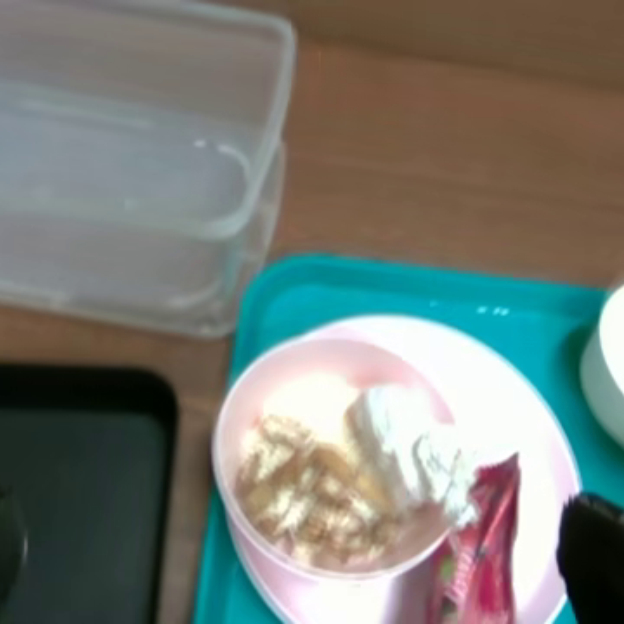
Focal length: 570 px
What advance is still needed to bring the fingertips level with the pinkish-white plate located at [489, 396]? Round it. 0.21m.
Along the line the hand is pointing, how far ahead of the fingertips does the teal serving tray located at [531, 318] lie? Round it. Around 0.27m forward.
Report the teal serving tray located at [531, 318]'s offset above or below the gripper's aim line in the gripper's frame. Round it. The up/down offset of the teal serving tray located at [531, 318] from the tool axis, in the tool frame, is 0.10m down.
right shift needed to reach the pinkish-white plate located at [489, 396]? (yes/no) yes
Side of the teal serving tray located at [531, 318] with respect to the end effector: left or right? Hmm, right.
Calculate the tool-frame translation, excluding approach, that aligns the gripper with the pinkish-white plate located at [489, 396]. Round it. It's 0.12m right and 0.12m down in the gripper's frame.
